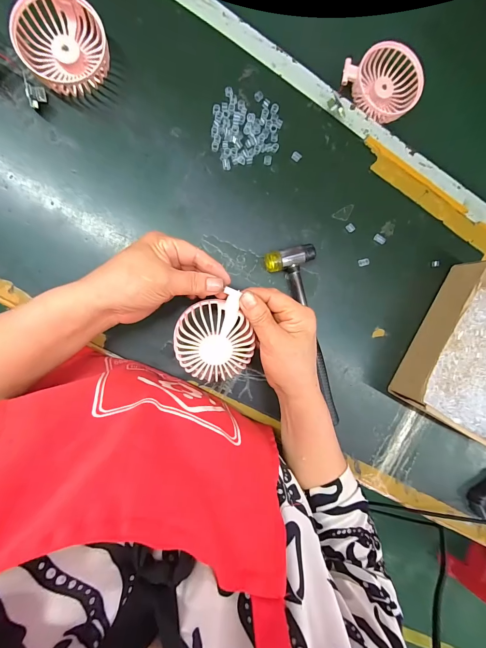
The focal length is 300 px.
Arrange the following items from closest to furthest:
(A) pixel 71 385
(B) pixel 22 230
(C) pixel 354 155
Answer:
(A) pixel 71 385
(B) pixel 22 230
(C) pixel 354 155

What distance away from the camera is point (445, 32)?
1.697 ft

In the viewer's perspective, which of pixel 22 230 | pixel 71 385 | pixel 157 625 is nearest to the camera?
pixel 157 625

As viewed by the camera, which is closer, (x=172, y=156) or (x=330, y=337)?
(x=172, y=156)

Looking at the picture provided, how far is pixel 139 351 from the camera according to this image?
374 mm

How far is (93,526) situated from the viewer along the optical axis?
158 millimetres

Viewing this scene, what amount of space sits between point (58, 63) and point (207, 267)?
278 mm

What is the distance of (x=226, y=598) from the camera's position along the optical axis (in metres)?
0.190

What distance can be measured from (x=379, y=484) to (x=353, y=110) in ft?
1.677

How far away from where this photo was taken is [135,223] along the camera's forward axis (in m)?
0.359

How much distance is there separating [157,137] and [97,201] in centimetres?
10.3

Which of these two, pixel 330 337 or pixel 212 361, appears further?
pixel 330 337

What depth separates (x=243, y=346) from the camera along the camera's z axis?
1.040 ft

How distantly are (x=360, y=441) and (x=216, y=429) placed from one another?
0.246m

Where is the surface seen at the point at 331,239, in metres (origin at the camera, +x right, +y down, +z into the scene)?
(0.117, -0.112, 0.393)

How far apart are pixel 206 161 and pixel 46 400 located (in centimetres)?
30.9

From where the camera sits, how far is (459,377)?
0.421 m

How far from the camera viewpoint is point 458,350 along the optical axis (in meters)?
0.420

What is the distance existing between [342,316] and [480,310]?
0.641 ft

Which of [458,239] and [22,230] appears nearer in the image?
[22,230]

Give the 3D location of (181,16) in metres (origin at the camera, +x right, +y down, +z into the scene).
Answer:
(-0.071, -0.357, 0.347)

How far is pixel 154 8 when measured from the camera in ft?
1.125

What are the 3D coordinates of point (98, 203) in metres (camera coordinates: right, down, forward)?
(-0.171, -0.142, 0.353)
